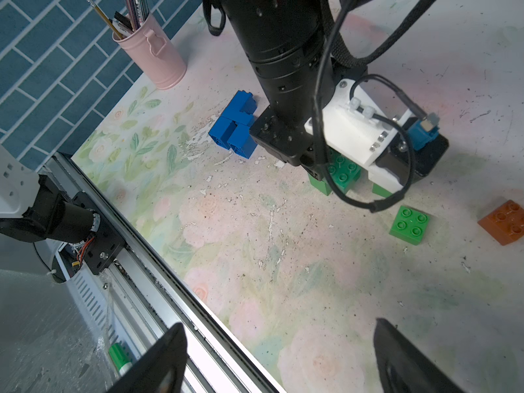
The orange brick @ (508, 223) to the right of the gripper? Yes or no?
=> Yes.
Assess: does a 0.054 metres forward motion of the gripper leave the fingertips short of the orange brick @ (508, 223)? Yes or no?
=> Yes.
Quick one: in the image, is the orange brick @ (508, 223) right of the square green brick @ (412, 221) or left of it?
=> Right.
